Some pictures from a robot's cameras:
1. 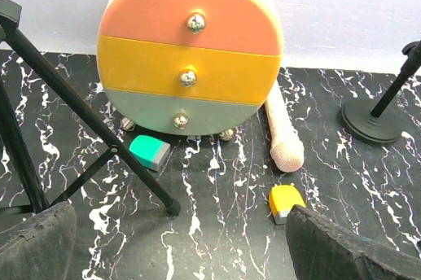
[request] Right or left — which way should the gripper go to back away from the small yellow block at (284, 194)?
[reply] Left.
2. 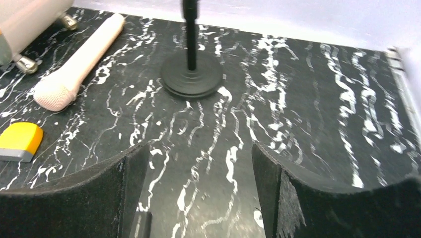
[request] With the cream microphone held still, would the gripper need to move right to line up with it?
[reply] No.
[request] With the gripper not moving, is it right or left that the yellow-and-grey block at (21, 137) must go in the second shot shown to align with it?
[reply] Right.
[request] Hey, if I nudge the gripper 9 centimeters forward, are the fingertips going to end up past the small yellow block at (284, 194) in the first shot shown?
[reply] No.
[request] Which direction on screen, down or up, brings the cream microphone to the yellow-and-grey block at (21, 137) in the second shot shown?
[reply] Down.
